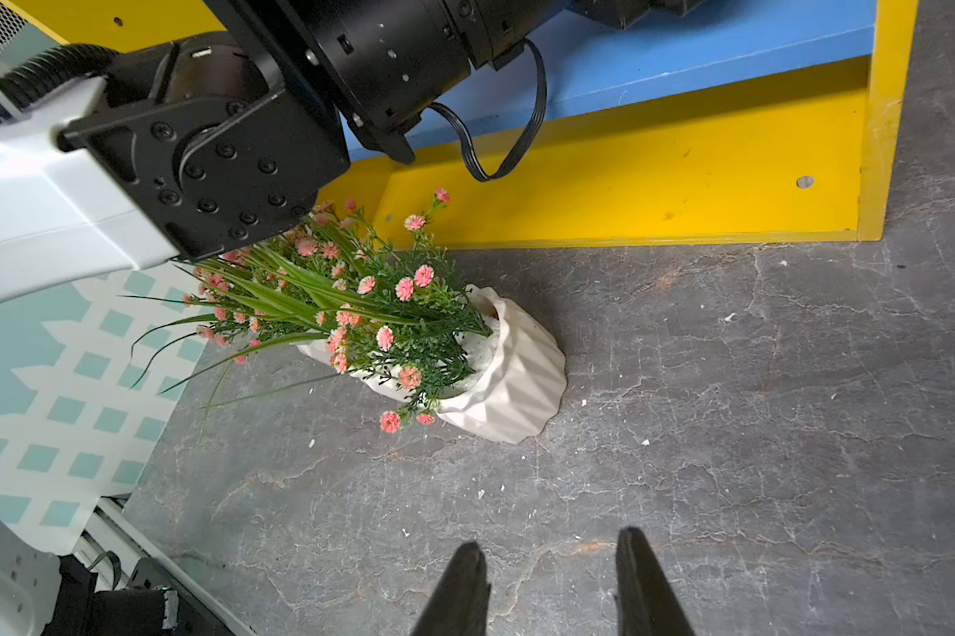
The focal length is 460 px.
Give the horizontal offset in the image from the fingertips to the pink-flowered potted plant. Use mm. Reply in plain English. Estimate: 127 mm left.
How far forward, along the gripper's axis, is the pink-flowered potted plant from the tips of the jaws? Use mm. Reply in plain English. It's 177 mm.
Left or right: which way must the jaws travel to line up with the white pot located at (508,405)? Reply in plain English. Confirmed: left.
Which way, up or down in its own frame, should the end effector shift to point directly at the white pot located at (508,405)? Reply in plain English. Move the gripper down.
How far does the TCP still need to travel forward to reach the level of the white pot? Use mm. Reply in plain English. 182 mm or so.
